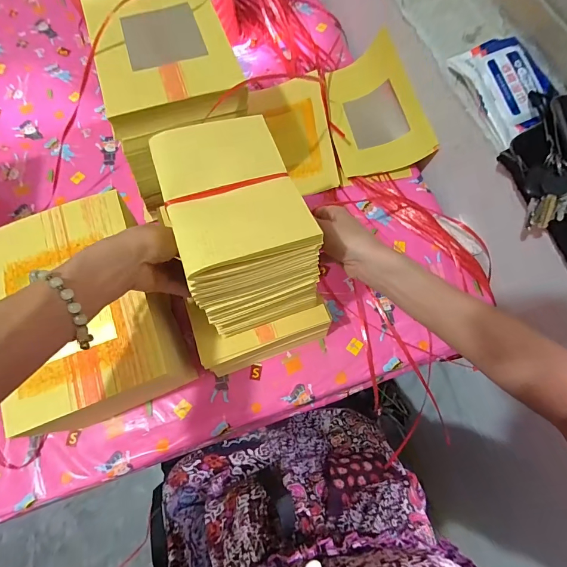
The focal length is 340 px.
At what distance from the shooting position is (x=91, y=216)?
0.396 meters

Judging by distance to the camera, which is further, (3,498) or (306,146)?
(306,146)

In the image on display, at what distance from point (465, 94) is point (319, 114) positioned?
22.7cm

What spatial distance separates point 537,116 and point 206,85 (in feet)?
1.342

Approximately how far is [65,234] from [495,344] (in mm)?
461

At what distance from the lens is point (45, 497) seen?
421 mm

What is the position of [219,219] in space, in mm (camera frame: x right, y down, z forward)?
(-55, -55, 292)

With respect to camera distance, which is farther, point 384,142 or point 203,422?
point 384,142

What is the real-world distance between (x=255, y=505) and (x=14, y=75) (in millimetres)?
850

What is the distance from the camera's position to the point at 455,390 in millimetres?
716

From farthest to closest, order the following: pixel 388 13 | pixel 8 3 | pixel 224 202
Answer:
pixel 8 3 → pixel 388 13 → pixel 224 202

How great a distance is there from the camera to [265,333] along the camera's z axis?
40.7 centimetres

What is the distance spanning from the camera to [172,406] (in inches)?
17.92

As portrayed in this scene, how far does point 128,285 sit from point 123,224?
12.4 centimetres

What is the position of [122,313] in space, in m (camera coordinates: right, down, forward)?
(-0.171, 0.031, 0.360)

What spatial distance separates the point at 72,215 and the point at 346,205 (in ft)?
1.262

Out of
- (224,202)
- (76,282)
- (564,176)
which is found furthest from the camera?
(564,176)

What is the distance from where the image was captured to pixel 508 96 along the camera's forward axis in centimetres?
42.9

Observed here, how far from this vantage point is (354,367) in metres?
0.473

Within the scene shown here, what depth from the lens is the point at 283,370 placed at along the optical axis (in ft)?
1.543

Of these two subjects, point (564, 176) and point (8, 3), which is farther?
point (8, 3)

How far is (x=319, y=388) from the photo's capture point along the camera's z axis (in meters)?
0.463

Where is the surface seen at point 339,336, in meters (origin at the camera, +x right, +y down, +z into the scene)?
(0.080, 0.076, 0.484)
